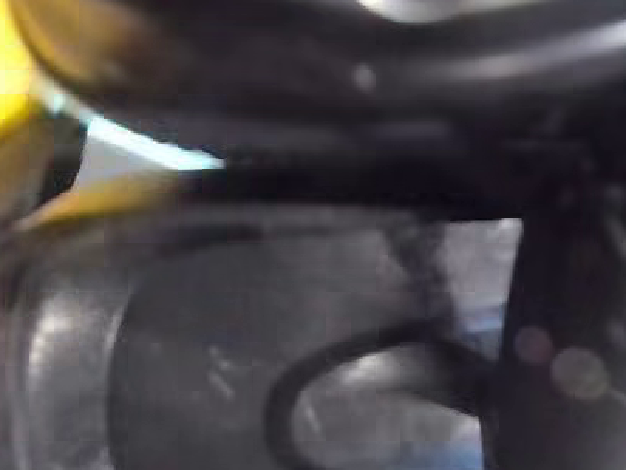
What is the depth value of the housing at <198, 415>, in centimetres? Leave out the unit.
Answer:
7.4
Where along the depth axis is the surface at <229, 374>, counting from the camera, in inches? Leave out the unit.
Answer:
2.9
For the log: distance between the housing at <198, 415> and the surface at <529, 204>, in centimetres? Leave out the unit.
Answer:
5.8
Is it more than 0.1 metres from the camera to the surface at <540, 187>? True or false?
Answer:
false
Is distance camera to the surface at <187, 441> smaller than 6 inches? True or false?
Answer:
true
